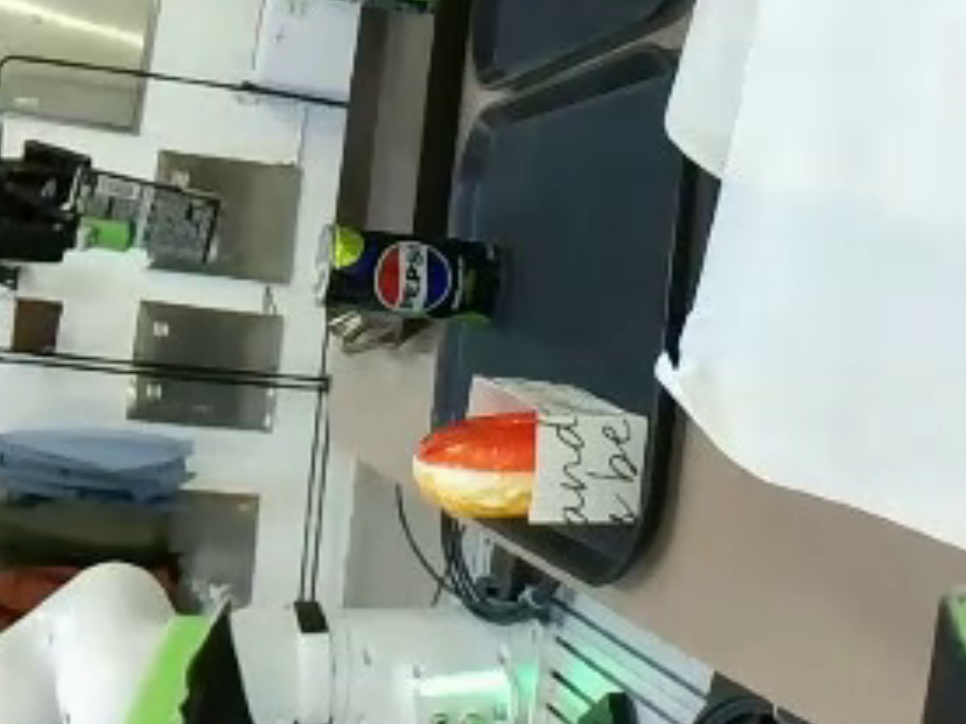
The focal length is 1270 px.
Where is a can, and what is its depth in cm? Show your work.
Position in the image: (400, 274)
Edge pixels: (321, 265), (495, 287)
Size in pixels = √((495 − 321)² + (287 − 265)²) = 175 px
Real size ≈ 10.9 cm
Distance = focal length × real size / size in pixels = 1270 × 10.9 / 175 = 79.1 cm
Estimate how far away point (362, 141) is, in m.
1.14
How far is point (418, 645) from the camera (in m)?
1.11
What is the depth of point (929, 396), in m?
0.38
